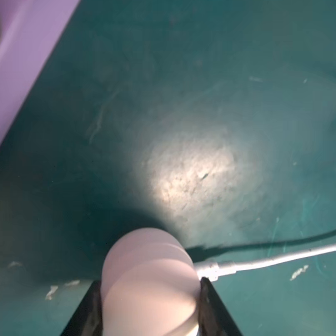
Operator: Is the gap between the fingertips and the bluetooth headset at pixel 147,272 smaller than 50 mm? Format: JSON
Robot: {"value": true}
